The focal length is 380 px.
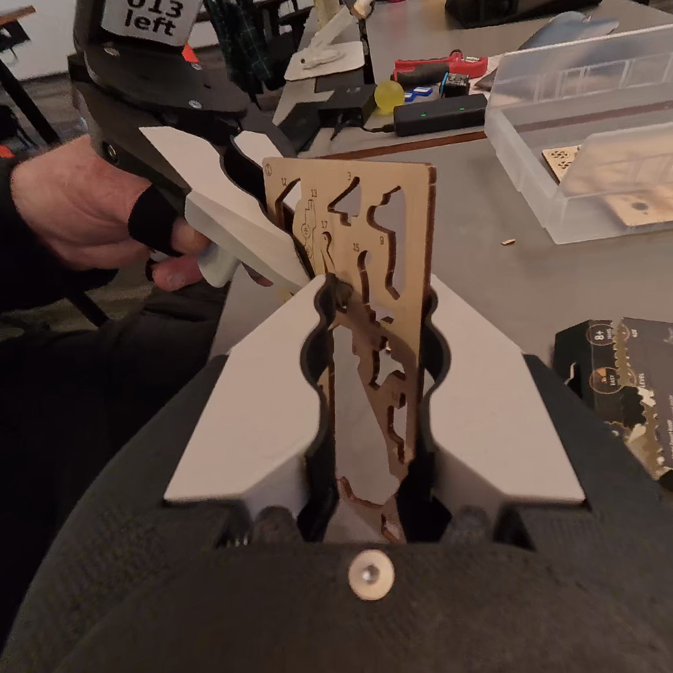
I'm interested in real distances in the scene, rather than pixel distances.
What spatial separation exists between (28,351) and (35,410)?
77 millimetres

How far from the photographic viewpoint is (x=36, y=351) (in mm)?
340

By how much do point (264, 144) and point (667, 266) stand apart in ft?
1.026

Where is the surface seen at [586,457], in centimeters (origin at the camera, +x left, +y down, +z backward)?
(-4.6, 2.2, -6.6)

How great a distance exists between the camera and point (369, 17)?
1.021 m

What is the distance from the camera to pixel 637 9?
0.668 meters

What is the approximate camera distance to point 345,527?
21.3 centimetres

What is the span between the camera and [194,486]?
6.9 centimetres

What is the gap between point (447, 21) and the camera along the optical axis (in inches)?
33.77

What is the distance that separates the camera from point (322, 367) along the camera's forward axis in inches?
4.27

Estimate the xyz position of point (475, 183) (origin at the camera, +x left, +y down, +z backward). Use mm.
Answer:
(-159, -173, -397)

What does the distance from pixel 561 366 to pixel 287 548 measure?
23.1cm

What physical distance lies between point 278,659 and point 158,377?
300mm

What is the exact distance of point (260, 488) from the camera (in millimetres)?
67

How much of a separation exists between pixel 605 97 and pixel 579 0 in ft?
2.019

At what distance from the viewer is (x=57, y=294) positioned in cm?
28.8

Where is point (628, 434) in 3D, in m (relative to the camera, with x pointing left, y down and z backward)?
(-0.148, 0.049, -0.178)
